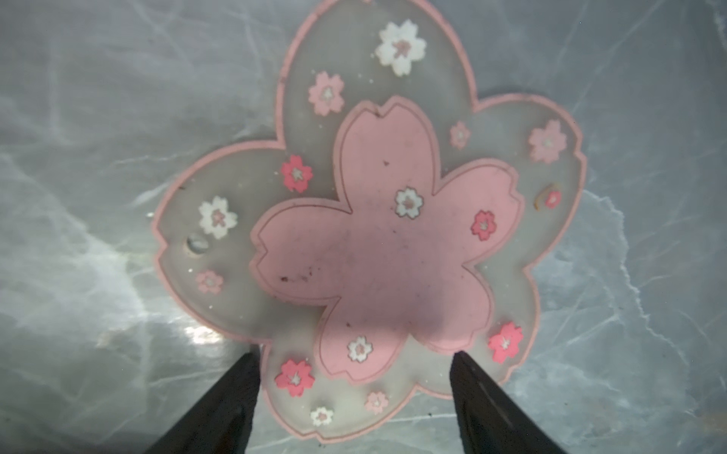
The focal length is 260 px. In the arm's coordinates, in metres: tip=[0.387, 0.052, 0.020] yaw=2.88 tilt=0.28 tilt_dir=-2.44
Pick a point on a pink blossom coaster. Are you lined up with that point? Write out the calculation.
Pink blossom coaster: pixel (354, 240)
Going straight down, the gripper lands at: (348, 349)
Error right in the picture ≈ 0.003 m
Error up in the picture ≈ 0.043 m
Picture right, in the arm's axes = (cos(yaw), sin(yaw)) = (cos(2.88), sin(2.88)) = (-0.966, 0.259)
Picture up, in the arm's axes = (-sin(yaw), cos(yaw)) = (-0.259, -0.966)
Move = error right · picture right + error up · picture up = 0.003 · (-0.966, 0.259) + 0.043 · (-0.259, -0.966) = (-0.014, -0.041) m
Goal = tip + move = (0.387, 0.052) + (-0.014, -0.041) = (0.373, 0.011) m
Length of the move = √((-0.014)² + (-0.041)²) = 0.043 m
Lined up (within 0.02 m)? 0.043 ≥ 0.02, so no
